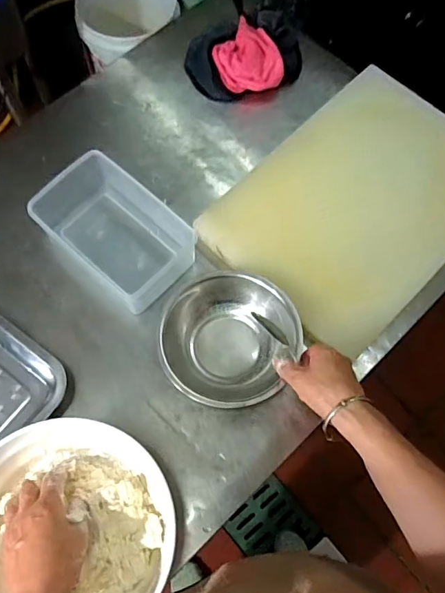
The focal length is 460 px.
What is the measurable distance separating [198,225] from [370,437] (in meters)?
0.353

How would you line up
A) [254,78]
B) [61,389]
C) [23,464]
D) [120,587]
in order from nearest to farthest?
[120,587], [23,464], [61,389], [254,78]

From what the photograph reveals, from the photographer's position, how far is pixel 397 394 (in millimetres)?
1364

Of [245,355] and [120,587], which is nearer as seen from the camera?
[120,587]

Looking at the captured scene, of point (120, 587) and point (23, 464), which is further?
point (23, 464)

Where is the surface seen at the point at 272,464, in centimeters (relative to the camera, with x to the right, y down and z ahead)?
(5.9, 20.0, 53.1)

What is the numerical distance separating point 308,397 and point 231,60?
51.0cm

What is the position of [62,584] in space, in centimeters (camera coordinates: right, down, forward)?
(-13.5, 24.2, 35.9)

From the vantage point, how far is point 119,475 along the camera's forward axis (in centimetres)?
47.1

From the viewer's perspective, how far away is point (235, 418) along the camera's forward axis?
544 millimetres

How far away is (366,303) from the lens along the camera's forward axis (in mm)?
599

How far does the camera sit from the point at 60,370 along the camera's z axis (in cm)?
52.4

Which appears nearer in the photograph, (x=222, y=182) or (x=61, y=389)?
(x=61, y=389)

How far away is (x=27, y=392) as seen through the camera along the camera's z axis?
0.553 metres

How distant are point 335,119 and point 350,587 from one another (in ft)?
1.881

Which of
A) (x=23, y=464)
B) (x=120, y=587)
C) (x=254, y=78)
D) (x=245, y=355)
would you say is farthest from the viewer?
(x=254, y=78)

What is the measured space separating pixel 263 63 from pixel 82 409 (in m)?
0.548

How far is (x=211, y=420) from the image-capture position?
1.781ft

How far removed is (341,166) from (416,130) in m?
0.117

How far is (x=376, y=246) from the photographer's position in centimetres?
62.4

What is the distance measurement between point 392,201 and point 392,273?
9.9 centimetres

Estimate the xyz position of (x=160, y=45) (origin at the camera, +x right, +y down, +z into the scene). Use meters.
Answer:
(-0.101, -0.397, 0.806)

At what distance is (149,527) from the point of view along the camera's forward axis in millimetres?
428
